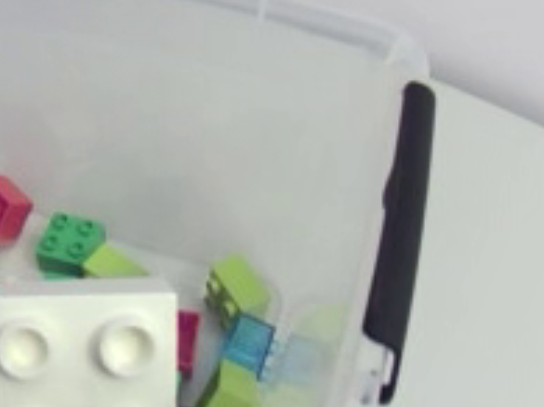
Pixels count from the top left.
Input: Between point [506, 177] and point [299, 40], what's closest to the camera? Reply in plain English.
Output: Point [299, 40] is nearer the lens.
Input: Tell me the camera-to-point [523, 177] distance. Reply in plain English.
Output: The depth is 18.4 in.
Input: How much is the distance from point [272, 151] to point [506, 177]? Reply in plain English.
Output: I'd say 9.6 in.
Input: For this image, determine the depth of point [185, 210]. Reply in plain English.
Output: 13.7 in, roughly.
